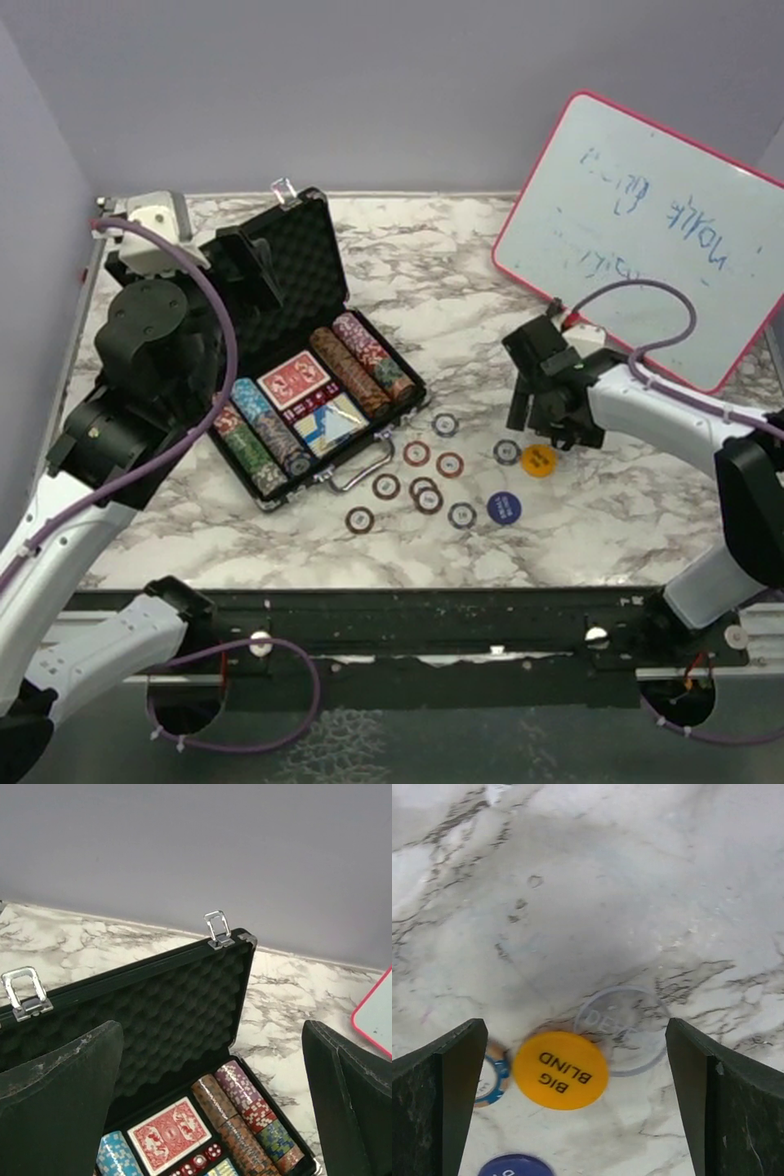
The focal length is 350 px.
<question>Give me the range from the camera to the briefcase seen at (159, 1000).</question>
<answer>39.8 cm</answer>
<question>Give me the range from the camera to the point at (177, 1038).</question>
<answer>46.3 cm</answer>
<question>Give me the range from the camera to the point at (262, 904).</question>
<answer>67.9 cm</answer>
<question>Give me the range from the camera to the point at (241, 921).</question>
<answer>71.6 cm</answer>
